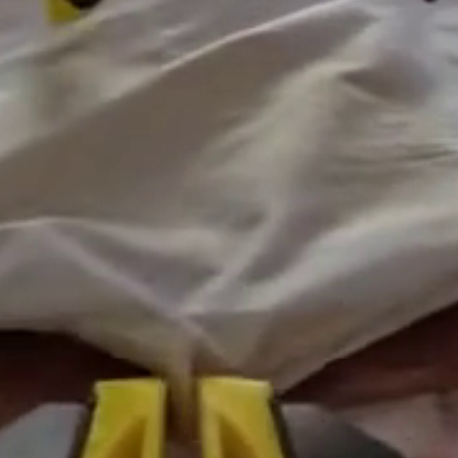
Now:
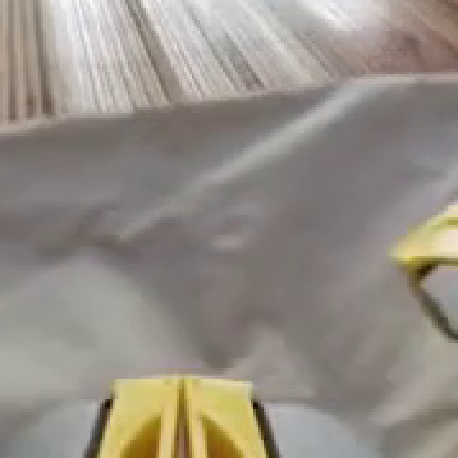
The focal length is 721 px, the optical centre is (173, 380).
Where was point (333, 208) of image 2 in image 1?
[254, 9]
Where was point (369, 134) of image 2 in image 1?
out of view
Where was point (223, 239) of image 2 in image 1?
[162, 23]
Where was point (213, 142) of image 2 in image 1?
out of view
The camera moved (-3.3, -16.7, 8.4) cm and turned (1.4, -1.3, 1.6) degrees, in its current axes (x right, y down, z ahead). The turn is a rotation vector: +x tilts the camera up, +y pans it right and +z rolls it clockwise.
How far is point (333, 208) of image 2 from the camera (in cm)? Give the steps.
In image 1: (254, 9)
Lens distortion: too large to triangulate
Estimated depth: about 43.1 cm
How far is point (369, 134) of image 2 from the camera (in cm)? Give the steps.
In image 1: out of view, so can't triangulate
Estimated depth: about 47.0 cm
